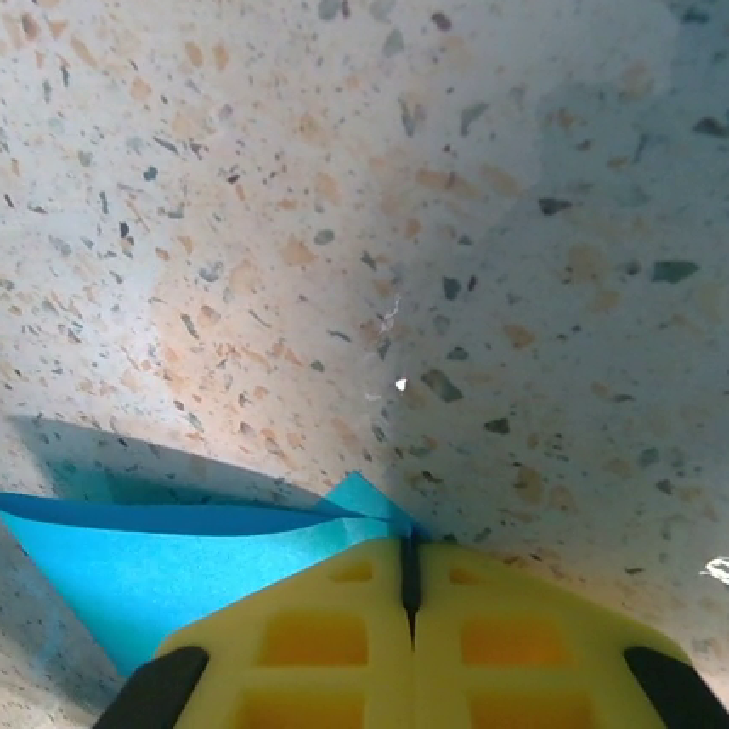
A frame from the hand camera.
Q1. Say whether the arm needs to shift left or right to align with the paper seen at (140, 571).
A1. left

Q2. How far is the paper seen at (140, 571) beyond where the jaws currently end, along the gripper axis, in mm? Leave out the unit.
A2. 13

